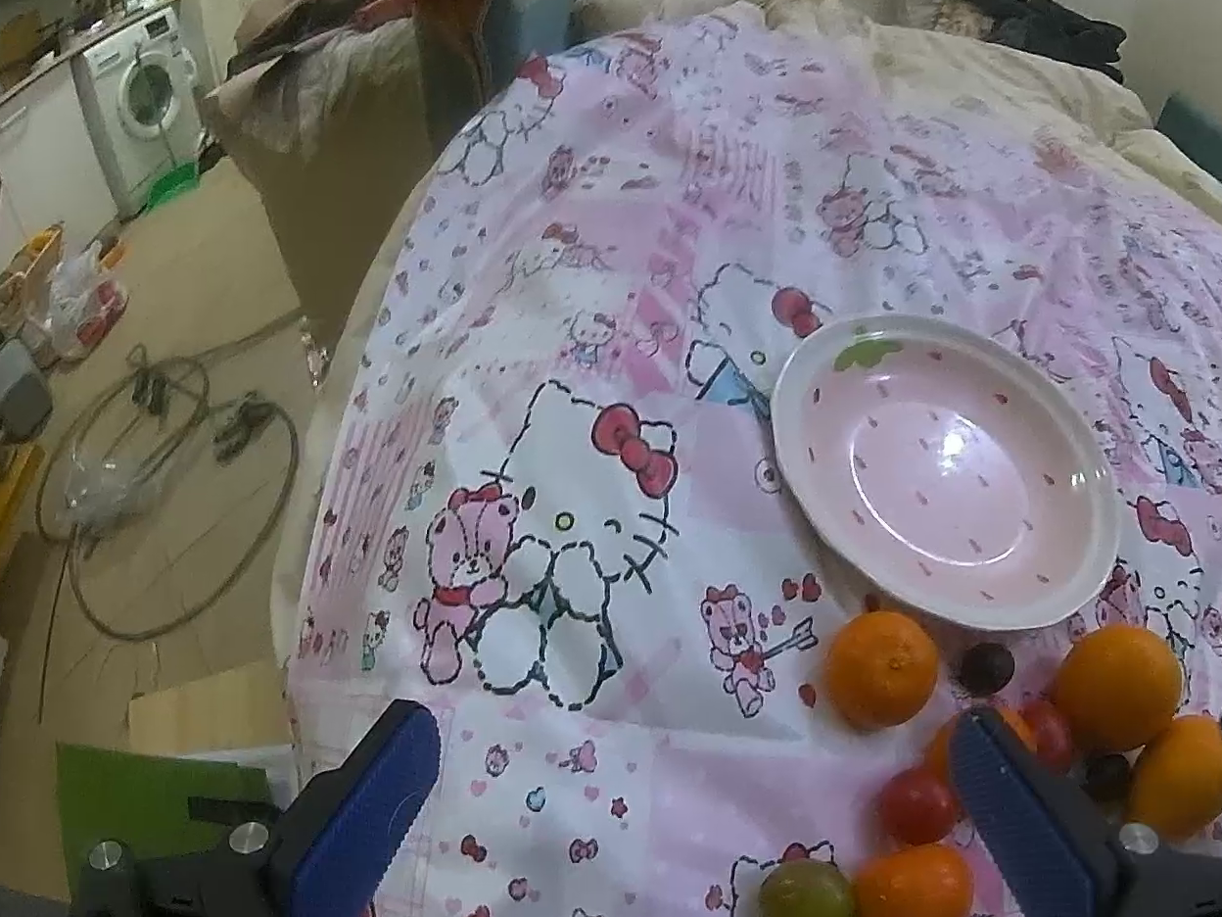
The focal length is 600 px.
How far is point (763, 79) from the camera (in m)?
0.51
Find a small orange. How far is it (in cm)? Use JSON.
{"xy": [916, 893], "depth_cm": 15.9}
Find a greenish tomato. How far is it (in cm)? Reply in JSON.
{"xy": [805, 897], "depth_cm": 16.7}
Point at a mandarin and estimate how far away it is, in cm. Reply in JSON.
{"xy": [883, 668], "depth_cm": 20.9}
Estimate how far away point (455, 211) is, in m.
0.33
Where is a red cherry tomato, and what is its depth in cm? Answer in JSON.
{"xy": [916, 805], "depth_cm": 19.0}
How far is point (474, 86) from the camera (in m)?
0.34
